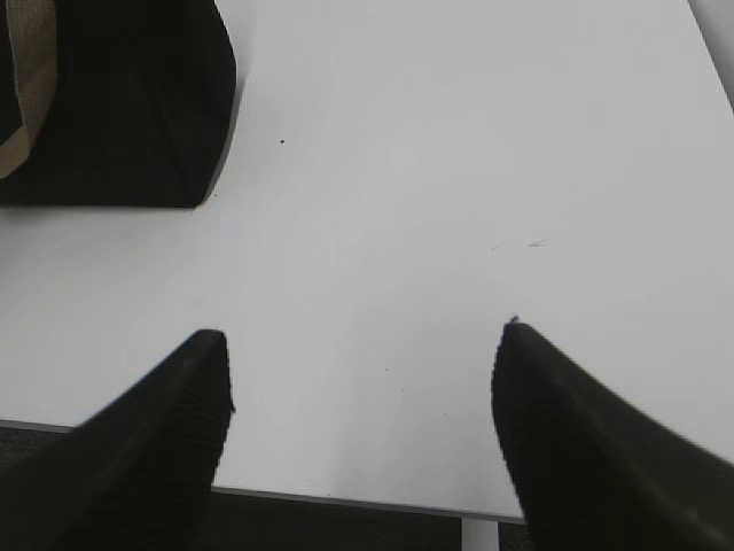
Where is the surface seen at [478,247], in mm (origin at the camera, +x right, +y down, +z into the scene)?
(77, -5, 397)

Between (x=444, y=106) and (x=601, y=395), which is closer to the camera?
(x=601, y=395)

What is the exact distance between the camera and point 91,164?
1.288 ft

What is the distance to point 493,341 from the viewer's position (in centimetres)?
35.7

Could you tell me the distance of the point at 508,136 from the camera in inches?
17.96

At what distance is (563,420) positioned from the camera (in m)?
0.087

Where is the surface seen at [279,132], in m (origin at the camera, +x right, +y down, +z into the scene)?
(-0.074, -0.101, 0.465)

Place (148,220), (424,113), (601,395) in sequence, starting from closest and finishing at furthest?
(601,395) < (148,220) < (424,113)

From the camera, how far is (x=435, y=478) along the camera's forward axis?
0.313 metres

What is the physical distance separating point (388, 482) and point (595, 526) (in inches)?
9.98

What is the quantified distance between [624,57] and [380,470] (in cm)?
41.5

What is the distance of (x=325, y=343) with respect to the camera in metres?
0.359

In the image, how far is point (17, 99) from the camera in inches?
13.98

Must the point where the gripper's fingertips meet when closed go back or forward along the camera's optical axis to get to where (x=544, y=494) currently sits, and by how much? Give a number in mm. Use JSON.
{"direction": "back", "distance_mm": 25}

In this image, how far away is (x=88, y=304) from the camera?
379 millimetres

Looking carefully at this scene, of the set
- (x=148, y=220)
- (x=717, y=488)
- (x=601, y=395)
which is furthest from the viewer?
(x=148, y=220)

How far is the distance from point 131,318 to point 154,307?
0.016 m

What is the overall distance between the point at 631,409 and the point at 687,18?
1.875 ft

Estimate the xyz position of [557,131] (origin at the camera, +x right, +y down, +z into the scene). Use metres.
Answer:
(0.152, -0.100, 0.457)

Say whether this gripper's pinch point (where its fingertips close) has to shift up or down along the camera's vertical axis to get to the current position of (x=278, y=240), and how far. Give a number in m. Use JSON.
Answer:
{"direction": "up", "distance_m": 0.036}

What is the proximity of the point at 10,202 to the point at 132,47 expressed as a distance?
0.167m

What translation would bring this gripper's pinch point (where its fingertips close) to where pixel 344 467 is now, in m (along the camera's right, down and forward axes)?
(-0.013, 0.094, 0.196)

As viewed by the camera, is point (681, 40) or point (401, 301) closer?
point (401, 301)

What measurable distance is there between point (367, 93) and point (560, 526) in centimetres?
43.9

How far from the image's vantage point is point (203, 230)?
41.1cm

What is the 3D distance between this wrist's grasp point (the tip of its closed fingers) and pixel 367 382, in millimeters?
229

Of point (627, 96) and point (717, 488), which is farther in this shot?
point (627, 96)
